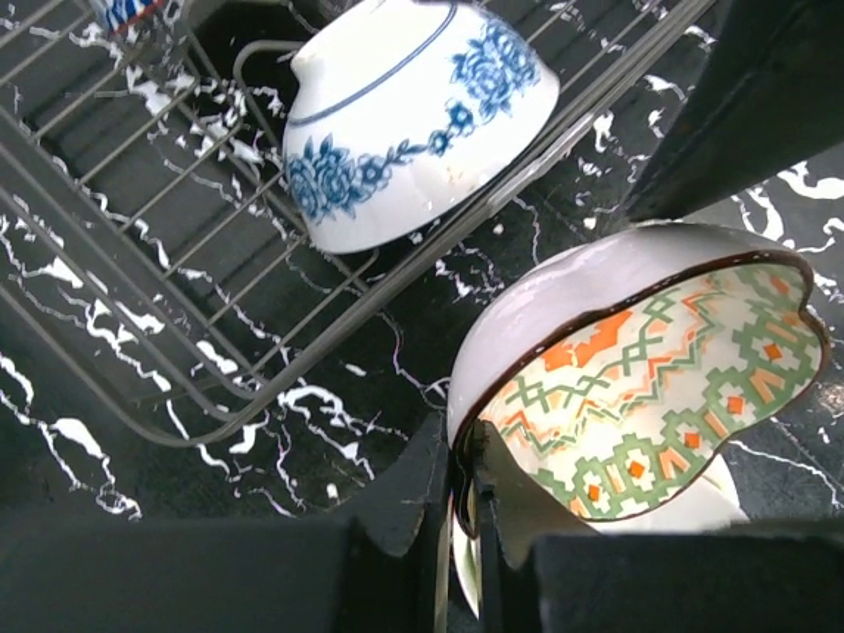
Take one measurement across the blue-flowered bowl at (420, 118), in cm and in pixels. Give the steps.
Real size ≈ 9.8 cm
Opposite edges: (290, 189), (511, 28)
Size in pixels = sqrt((511 - 290)^2 + (189 - 28)^2) = 273 px
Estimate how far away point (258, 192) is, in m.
0.287
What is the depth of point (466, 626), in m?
0.273
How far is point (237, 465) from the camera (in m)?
0.273
